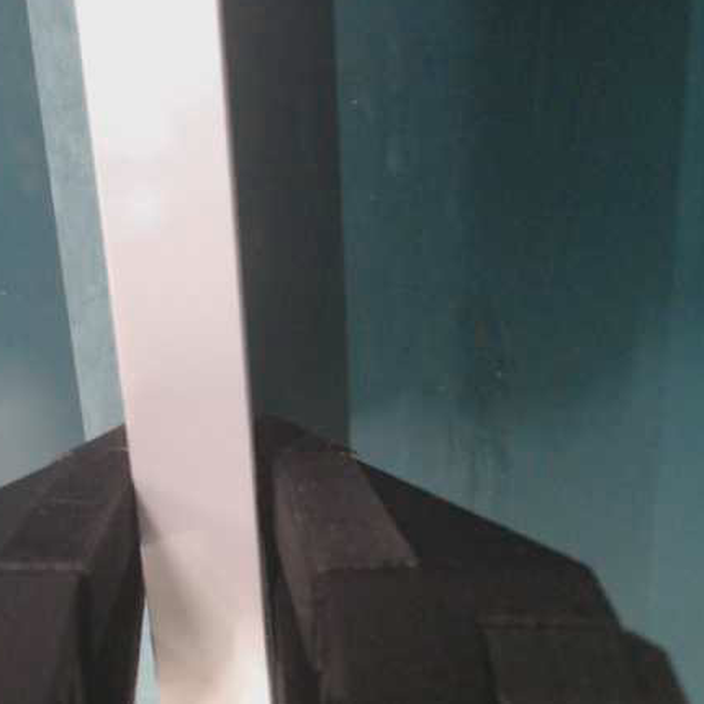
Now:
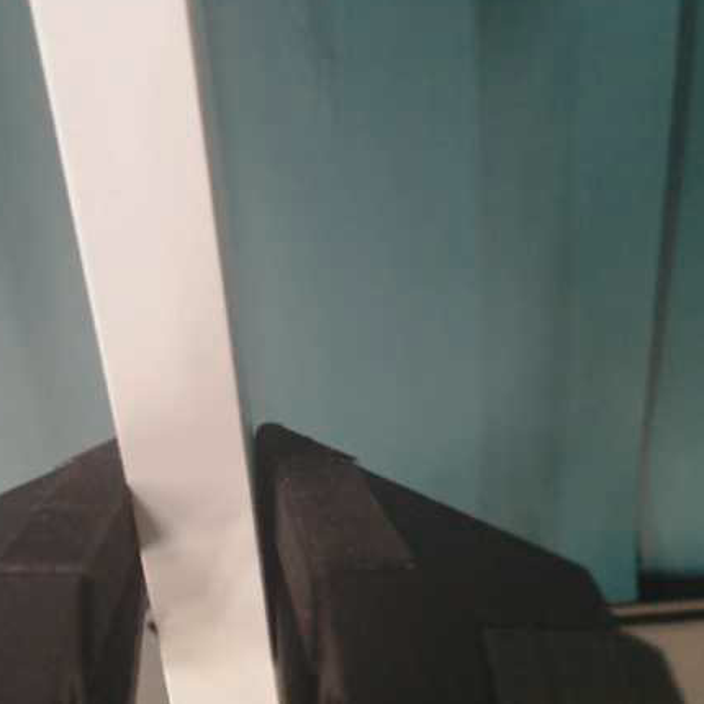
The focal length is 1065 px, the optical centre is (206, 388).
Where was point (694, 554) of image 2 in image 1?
out of view
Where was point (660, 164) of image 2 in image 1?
out of view
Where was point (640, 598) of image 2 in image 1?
out of view
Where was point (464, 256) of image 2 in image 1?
out of view
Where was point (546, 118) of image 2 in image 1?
out of view
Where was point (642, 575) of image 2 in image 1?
out of view
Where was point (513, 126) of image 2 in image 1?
out of view
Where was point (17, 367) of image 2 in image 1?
out of view
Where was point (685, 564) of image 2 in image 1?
out of view
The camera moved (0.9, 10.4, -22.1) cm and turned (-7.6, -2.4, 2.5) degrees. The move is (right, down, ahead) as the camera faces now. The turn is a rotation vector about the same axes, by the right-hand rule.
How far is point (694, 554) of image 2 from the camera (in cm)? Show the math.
Match in image 1: out of view, so can't triangulate
Estimated depth ≈ 47.8 cm
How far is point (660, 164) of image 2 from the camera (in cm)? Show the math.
Match in image 1: out of view, so can't triangulate
Estimated depth ≈ 39.8 cm
